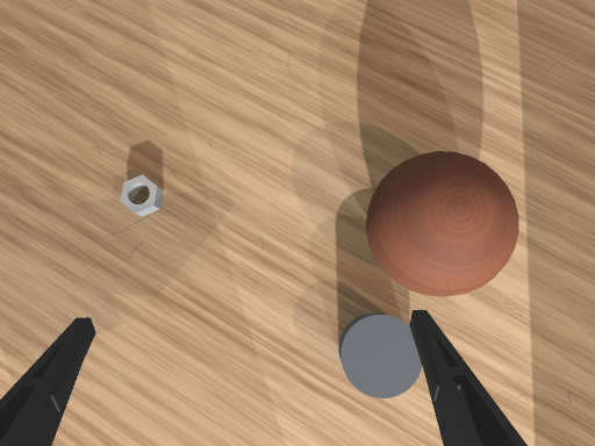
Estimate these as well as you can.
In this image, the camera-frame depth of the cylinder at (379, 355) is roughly 17.6 cm.
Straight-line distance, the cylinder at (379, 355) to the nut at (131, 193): 13.3 cm.
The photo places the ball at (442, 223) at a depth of 15.2 cm.
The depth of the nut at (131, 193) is 21.3 cm.
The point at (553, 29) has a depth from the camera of 22.1 cm.
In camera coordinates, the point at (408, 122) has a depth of 21.7 cm.
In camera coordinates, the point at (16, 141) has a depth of 22.6 cm.
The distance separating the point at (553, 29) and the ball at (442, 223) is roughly 14.0 cm.
